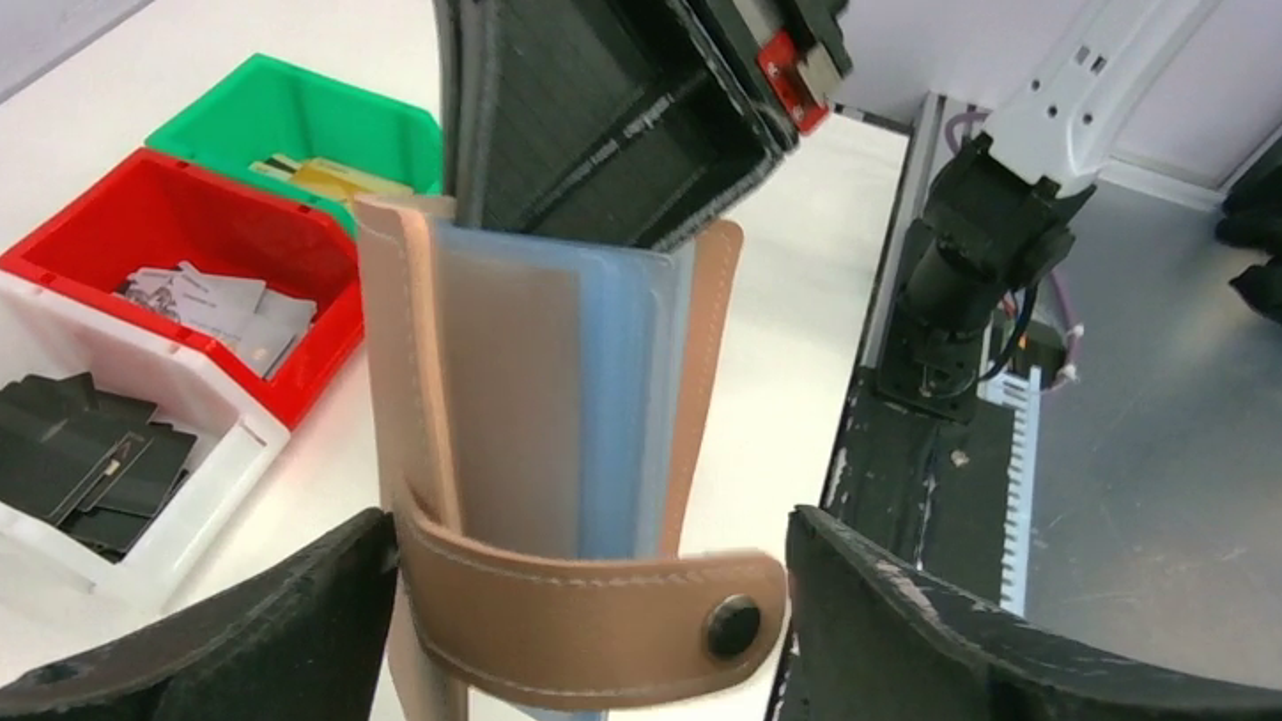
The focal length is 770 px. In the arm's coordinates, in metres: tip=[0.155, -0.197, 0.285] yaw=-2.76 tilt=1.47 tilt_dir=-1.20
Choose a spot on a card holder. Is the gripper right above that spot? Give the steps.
Card holder: pixel (574, 636)
Going straight down, the gripper lands at: (590, 523)
Gap right in the image ≈ -0.004 m
Gap up in the image ≈ -0.033 m
Image right, in the arm's axes = (cos(yaw), sin(yaw)) = (cos(-2.76), sin(-2.76)) = (-0.928, -0.372)
Image up, in the arm's axes = (-sin(yaw), cos(yaw)) = (0.372, -0.928)
Move = gap right × image right + gap up × image up = -0.004 × (-0.928, -0.372) + (-0.033) × (0.372, -0.928) = (-0.009, 0.032) m
New position = tip + move = (0.155, -0.197) + (-0.009, 0.032) = (0.146, -0.165) m
Length of the move = √((-0.009)² + 0.032²) = 0.033 m
Lined up (within 0.02 m)? 0.033 ≥ 0.02, so no
